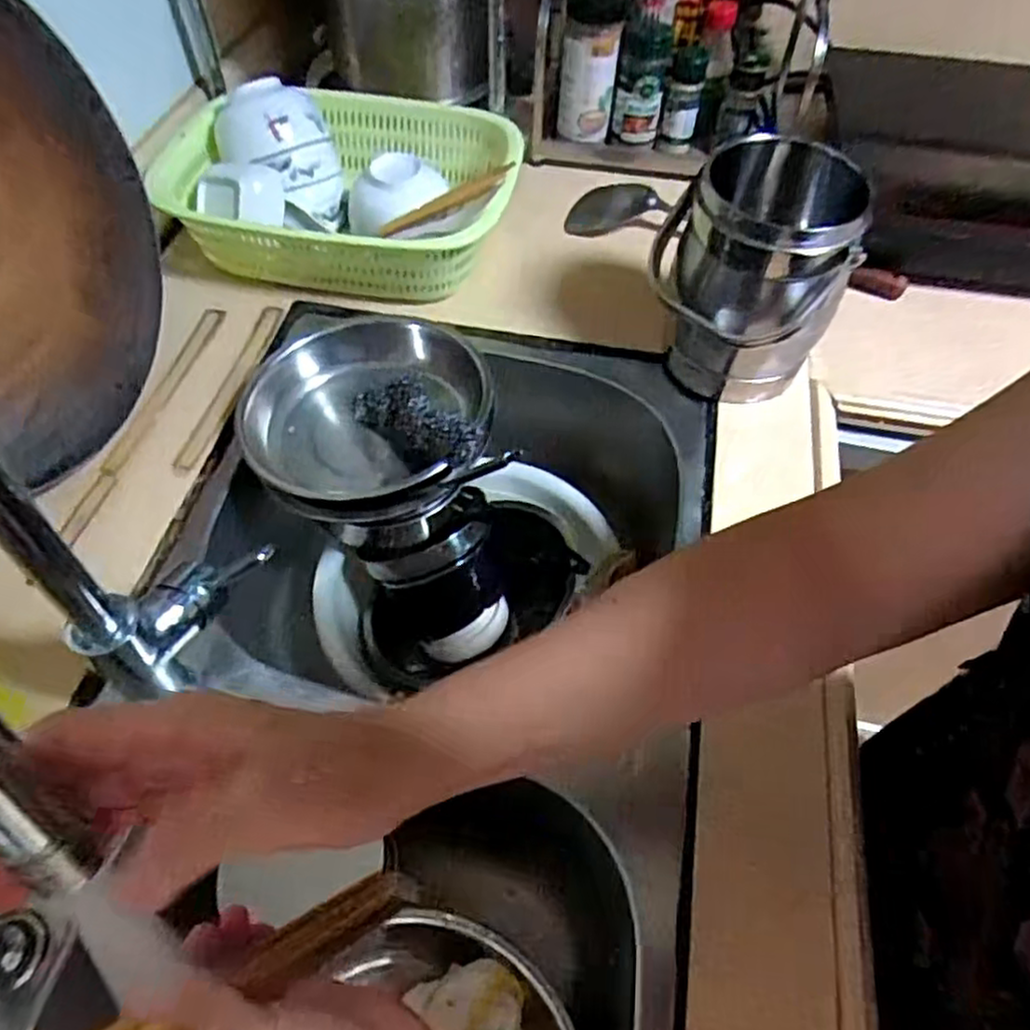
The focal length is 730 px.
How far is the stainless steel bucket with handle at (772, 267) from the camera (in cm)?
62.0
